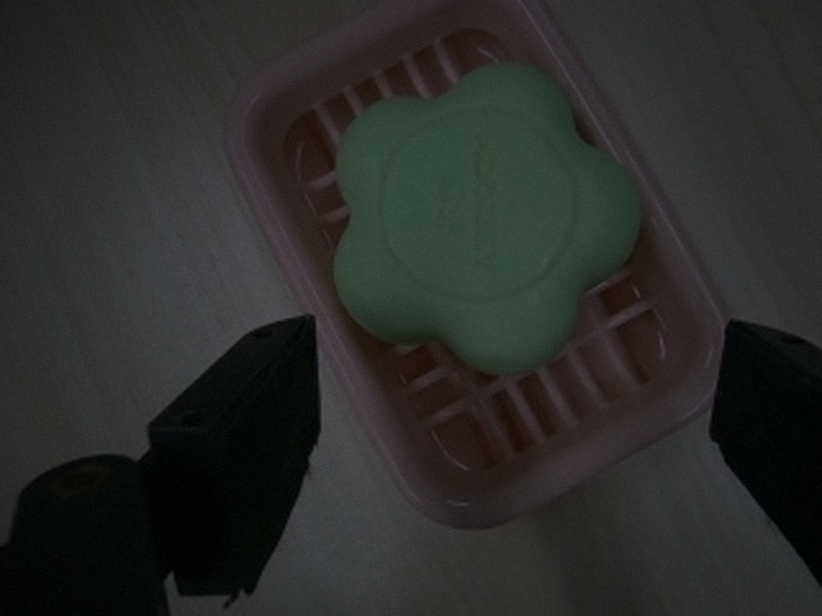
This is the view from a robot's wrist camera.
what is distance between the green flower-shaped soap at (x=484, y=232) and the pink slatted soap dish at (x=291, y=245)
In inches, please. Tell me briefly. That's roughly 1.9 in.
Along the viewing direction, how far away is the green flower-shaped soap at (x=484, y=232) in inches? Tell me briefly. It's 4.2 in away.
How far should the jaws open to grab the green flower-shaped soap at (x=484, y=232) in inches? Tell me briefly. That'd be about 2.2 in.
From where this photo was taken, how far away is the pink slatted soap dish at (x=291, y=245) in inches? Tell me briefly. Somewhere near 5.0 in.
